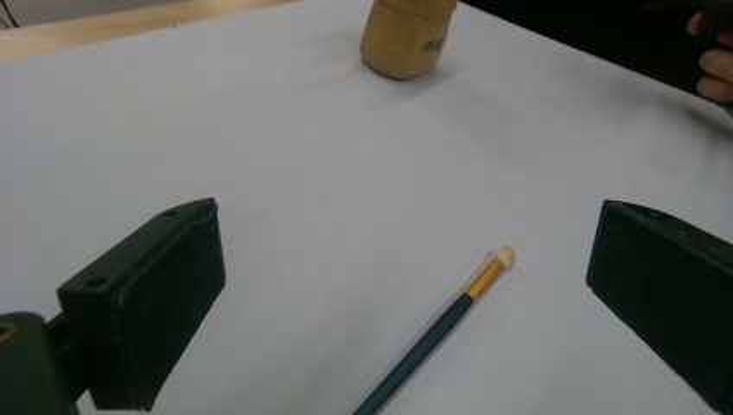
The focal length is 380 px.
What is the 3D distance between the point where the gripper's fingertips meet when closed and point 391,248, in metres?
0.106

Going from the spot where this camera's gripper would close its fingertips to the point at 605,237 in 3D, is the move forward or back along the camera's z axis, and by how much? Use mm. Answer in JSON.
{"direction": "back", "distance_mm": 23}

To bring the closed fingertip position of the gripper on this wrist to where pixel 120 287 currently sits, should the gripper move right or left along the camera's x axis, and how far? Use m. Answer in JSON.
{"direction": "left", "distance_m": 0.049}

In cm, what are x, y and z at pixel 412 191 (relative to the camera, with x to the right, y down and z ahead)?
(3.1, -1.1, 25.2)

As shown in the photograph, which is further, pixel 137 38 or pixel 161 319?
pixel 137 38

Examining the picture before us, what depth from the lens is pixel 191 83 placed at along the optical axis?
29.3 centimetres

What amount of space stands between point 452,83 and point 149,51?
27.5 cm

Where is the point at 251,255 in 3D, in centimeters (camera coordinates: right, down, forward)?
(-6.0, 2.5, 19.6)

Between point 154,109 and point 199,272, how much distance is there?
9.07 inches

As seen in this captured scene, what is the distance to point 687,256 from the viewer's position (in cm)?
7.0

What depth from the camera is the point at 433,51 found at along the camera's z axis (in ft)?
1.137

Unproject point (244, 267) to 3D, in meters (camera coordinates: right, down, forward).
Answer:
(-0.062, 0.030, 0.190)

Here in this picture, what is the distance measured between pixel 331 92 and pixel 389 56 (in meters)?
0.066

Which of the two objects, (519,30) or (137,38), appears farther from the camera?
(519,30)

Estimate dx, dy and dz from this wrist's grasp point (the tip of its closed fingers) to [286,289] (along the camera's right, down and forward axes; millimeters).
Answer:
(-50, 39, 74)

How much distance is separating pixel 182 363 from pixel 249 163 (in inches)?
5.08

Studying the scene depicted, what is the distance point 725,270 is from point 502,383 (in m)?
0.130

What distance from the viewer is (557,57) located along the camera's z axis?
464mm

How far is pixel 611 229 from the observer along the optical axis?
0.087m

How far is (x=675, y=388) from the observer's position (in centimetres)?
18.8

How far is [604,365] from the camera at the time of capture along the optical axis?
0.621ft

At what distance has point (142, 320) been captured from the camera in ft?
0.207

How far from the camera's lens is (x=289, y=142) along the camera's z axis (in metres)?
0.265

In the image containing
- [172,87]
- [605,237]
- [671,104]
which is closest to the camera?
[605,237]

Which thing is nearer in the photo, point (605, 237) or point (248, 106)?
point (605, 237)

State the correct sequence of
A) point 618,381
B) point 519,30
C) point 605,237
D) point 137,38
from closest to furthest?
point 605,237
point 618,381
point 137,38
point 519,30

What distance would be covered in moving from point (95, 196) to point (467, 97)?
30.5 cm
